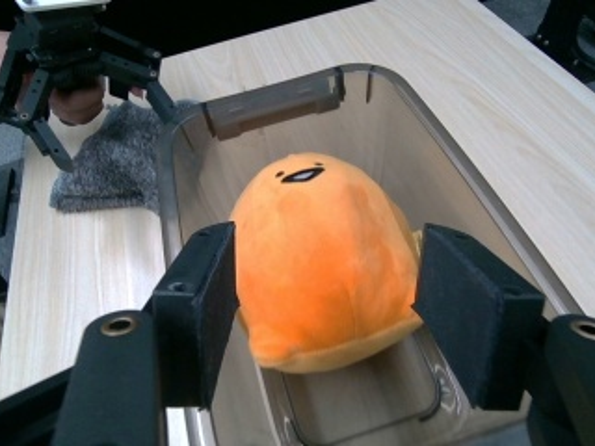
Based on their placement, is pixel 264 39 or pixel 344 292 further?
pixel 264 39

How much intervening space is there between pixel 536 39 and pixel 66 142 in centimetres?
163.0

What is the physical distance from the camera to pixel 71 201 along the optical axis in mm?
384

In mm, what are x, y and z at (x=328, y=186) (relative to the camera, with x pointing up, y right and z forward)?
(21, 18, 239)

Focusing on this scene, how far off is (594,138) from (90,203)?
1.597ft

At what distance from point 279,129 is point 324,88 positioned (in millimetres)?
42

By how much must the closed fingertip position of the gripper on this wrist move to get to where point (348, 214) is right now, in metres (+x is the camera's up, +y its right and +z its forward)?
(0.011, 0.022, 0.115)

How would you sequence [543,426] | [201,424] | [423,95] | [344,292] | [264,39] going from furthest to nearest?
[264,39] > [423,95] > [344,292] > [201,424] > [543,426]

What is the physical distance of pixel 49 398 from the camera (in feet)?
0.207

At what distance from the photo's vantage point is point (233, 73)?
505mm

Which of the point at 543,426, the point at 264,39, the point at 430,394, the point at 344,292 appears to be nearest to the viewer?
the point at 543,426

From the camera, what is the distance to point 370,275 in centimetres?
21.8

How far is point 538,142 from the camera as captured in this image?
15.46 inches

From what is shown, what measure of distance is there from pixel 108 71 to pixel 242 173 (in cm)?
16.1

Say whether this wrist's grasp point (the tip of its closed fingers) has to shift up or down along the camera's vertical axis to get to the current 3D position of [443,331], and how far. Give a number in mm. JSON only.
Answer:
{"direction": "down", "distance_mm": 18}

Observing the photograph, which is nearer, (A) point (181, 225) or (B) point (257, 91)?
(A) point (181, 225)

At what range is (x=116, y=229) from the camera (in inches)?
14.92

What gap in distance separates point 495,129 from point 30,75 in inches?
16.71

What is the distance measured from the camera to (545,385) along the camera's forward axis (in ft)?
0.226

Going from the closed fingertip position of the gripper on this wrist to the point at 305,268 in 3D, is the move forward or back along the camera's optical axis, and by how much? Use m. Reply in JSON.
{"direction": "forward", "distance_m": 0.104}

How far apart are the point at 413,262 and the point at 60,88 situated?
32.3 cm

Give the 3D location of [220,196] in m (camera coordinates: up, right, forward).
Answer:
(0.019, -0.056, 0.290)

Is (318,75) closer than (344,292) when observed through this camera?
No

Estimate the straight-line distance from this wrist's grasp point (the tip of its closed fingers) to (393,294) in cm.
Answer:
12.2

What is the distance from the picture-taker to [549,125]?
0.404 meters

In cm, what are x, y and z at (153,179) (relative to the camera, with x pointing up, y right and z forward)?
(4.0, -13.2, 36.5)

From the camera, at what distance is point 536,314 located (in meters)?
0.071
